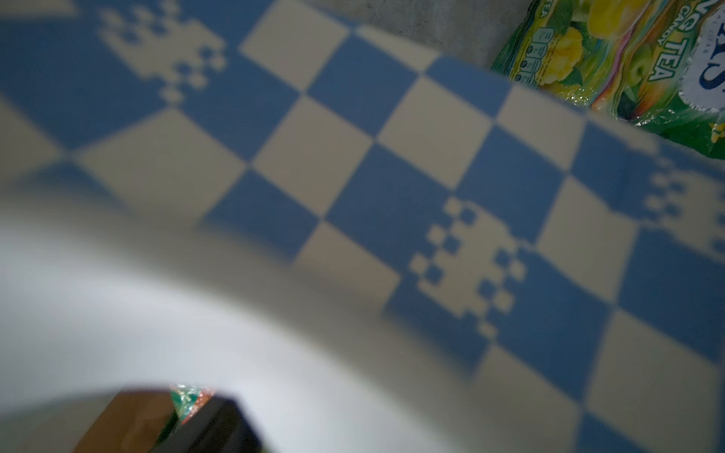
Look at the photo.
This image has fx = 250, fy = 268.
Query: How far is the surface at (590, 84) from me, looking through this camera in inches? Answer in a sentence.
Result: The z-distance from the camera to the surface at (590, 84) is 6.9 inches.
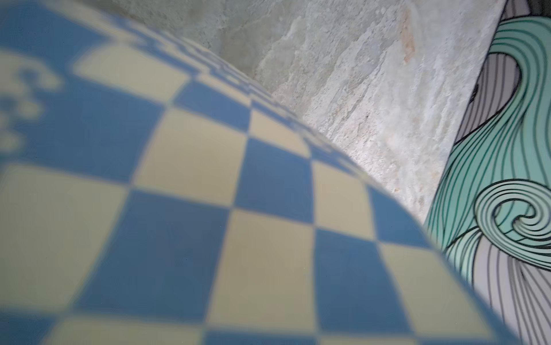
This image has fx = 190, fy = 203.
Query: How far is the surface at (415, 67) from me, looking through this camera in inches? Answer in a sentence.
Result: The z-distance from the camera to the surface at (415, 67) is 10.2 inches.
